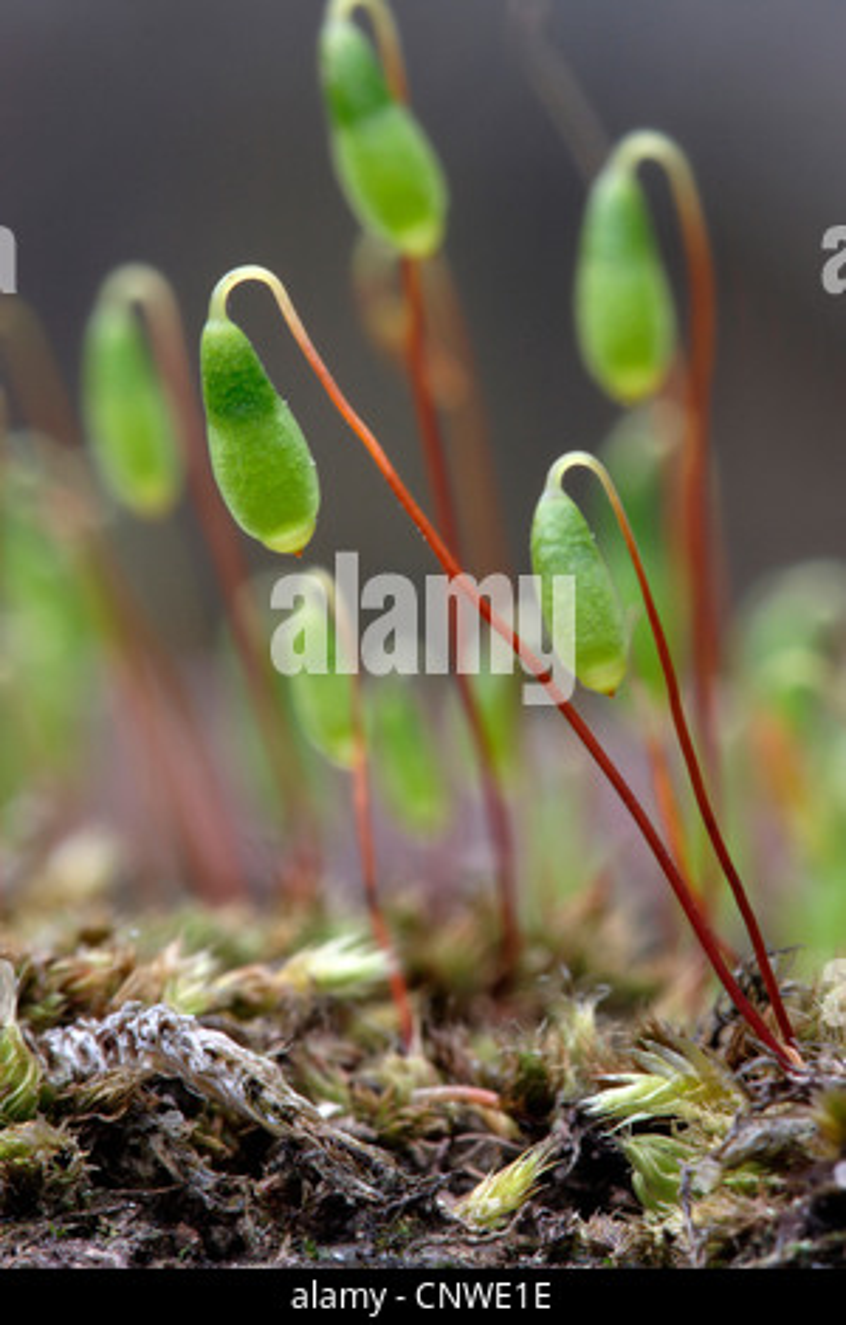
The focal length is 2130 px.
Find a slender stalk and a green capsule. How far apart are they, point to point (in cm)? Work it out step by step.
Slender stalk: pixel (517, 649), depth ≈ 2.7 cm
Green capsule: pixel (379, 148), depth ≈ 3.1 cm
Offset across the image ≈ 0.8 cm
Depth offset = 3.1 - 2.7 = 0.4 cm
Distance = sqrt(offset across the image^2 + depth offset^2) = sqrt(0.8^2 + 0.4^2) = 0.9 cm
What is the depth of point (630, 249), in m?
0.033
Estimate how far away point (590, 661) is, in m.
0.027
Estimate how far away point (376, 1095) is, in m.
0.029
